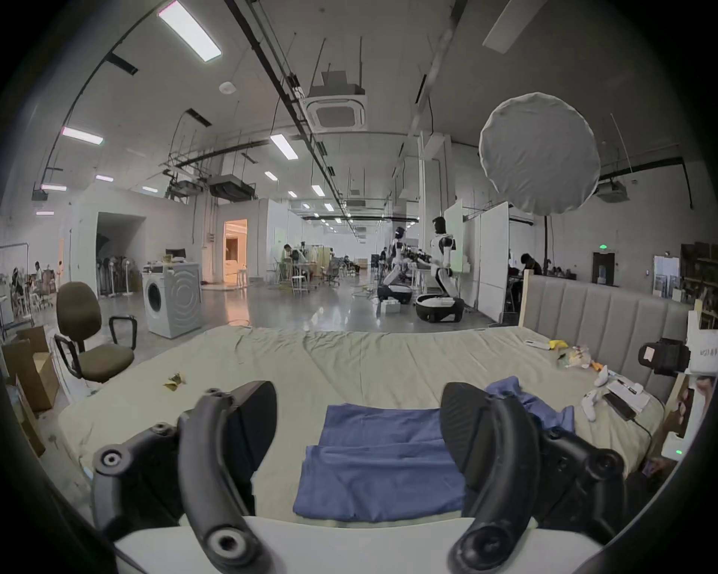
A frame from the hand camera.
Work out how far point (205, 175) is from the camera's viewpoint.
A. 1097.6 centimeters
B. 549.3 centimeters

B

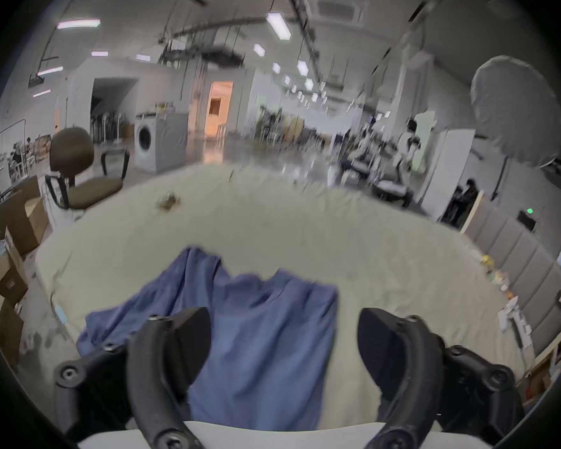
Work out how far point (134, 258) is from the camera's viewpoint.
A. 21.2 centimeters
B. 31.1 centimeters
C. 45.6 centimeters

B

